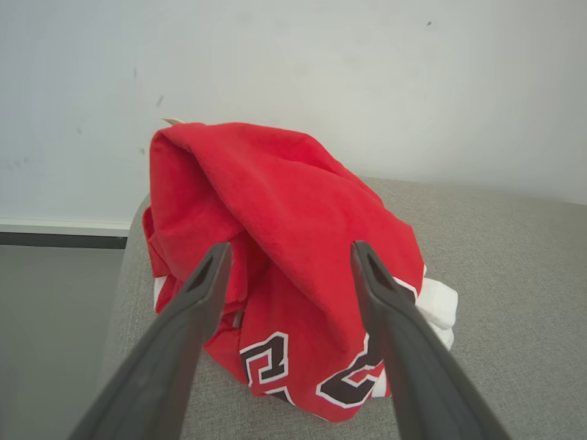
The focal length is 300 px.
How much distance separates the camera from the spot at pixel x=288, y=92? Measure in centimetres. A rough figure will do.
47
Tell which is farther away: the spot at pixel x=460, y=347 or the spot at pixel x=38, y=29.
spot at pixel x=38, y=29
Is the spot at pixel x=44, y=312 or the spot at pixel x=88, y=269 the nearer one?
spot at pixel x=44, y=312
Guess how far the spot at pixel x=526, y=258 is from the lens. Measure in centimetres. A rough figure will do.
33
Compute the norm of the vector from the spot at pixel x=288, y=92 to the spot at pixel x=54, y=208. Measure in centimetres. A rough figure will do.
49
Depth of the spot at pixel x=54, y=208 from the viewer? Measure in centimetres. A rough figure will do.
56
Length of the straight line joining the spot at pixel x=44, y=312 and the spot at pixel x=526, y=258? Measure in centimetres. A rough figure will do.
74
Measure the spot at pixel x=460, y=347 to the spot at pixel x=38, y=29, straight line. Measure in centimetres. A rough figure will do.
59
